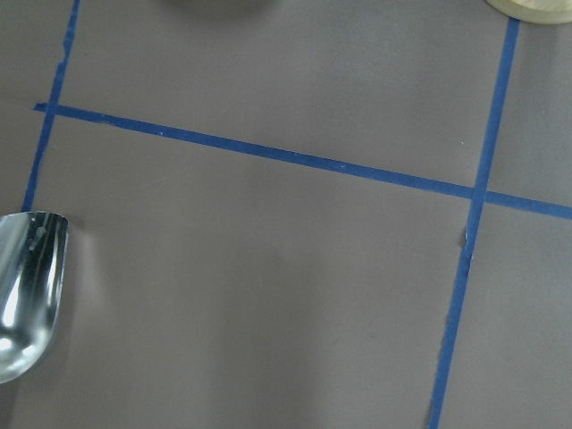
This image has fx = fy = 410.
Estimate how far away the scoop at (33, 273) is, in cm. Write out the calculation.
True size ≈ 13.9 cm
Edge pixels: (33, 212), (33, 365)
Size in the image = 365 − 212 = 153 px
Depth = focal length × true size ÷ size in the image = 410 × 13.9 ÷ 153 = 37.2 cm
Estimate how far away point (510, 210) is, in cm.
35.3
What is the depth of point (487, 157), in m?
0.357
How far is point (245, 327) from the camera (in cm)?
36.9
